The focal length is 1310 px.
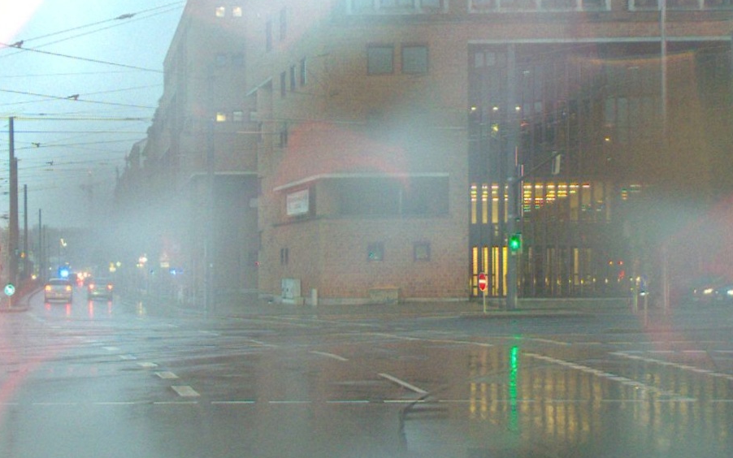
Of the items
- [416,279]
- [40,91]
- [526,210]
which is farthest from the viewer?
[416,279]

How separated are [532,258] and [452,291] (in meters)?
4.52

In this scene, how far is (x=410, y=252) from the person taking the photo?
68.7 metres

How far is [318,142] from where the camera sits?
69.3 meters

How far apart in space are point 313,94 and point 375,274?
9.87 meters

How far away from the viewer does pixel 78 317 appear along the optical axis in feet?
194

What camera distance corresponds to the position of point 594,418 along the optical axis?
146 ft

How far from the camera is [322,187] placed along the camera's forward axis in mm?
70338

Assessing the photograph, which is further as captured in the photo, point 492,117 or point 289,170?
point 289,170

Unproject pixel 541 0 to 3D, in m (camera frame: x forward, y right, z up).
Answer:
(69.08, 9.12, 11.36)

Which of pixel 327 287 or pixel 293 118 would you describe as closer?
pixel 327 287

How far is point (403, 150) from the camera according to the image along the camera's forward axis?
226 feet

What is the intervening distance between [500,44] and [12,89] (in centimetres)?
5771

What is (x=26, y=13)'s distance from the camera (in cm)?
1294

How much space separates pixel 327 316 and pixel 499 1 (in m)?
18.1

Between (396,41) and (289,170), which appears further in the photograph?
(289,170)

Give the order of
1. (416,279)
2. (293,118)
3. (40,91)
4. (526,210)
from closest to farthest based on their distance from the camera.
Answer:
(40,91)
(526,210)
(416,279)
(293,118)

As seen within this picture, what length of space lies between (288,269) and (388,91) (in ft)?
43.5

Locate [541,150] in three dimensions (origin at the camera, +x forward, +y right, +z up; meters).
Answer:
(67.58, 8.97, 3.81)

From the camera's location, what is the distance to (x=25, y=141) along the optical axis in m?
13.1

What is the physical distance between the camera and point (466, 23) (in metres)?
69.0

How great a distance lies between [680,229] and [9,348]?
30.4 m

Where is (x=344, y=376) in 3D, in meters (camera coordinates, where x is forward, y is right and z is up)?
(68.38, -1.15, -7.33)
